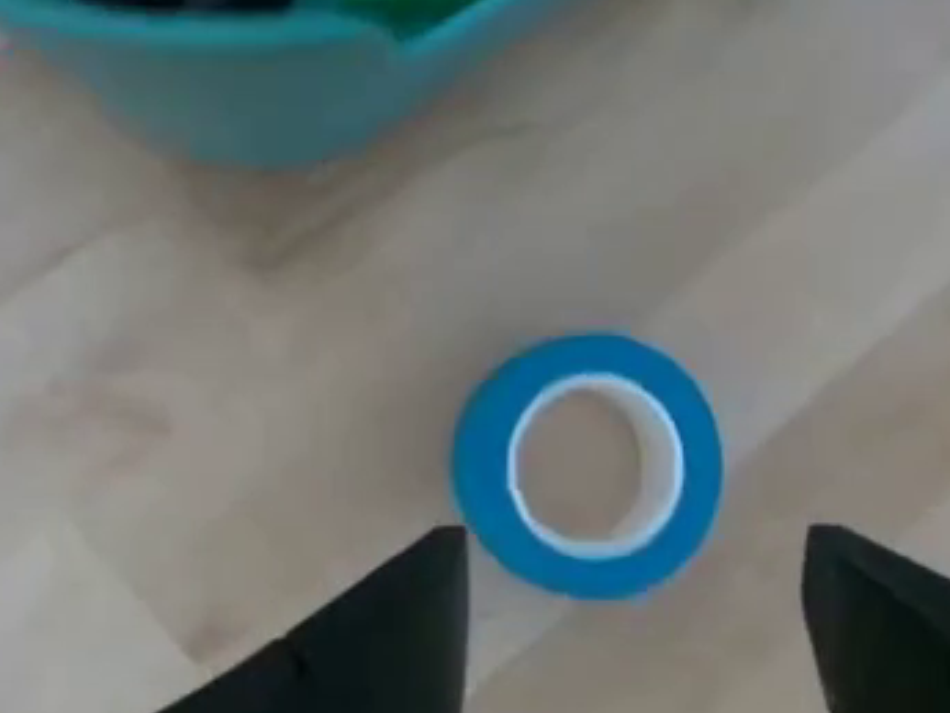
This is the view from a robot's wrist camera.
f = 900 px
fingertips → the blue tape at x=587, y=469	122 mm
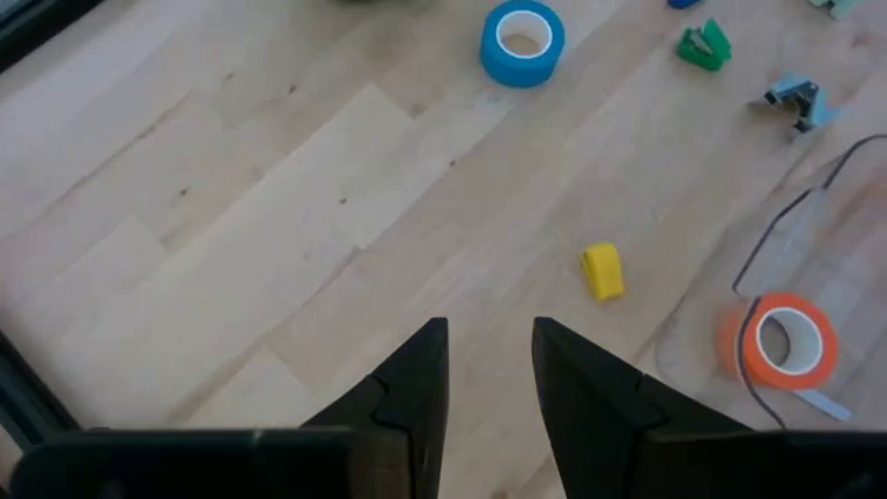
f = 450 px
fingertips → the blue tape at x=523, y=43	310 mm
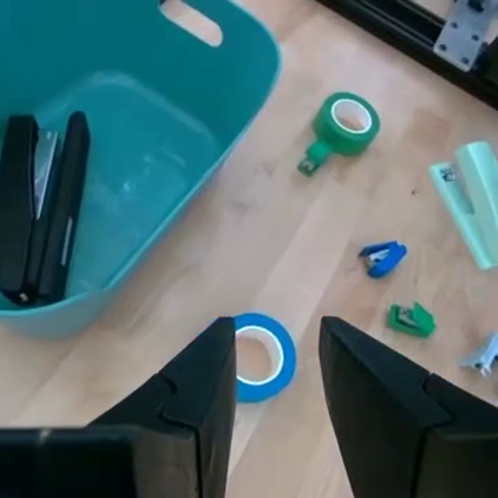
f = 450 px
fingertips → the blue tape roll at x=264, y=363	234 mm
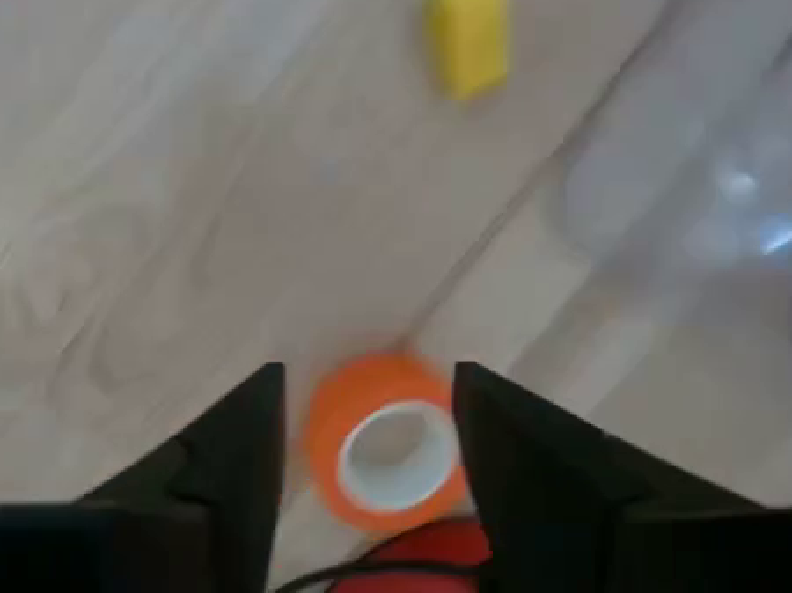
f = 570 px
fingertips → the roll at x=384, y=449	130 mm
